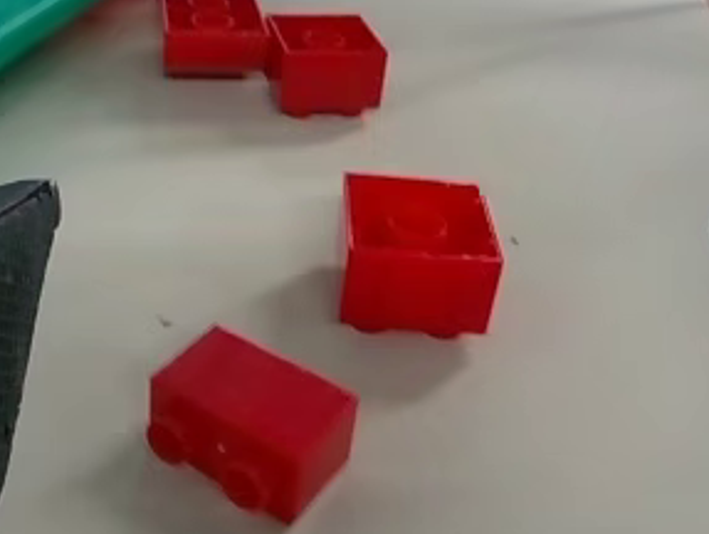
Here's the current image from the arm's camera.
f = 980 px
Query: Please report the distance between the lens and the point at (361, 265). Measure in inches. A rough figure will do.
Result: It's roughly 8 in from the lens.
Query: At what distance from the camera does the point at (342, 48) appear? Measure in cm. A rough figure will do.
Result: Approximately 29 cm.
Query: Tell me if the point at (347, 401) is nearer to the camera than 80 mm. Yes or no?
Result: no
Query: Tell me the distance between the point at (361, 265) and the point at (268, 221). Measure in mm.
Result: Roughly 51 mm.
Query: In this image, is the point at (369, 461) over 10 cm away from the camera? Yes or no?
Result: yes
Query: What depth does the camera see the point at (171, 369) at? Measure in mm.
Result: Maybe 175 mm.
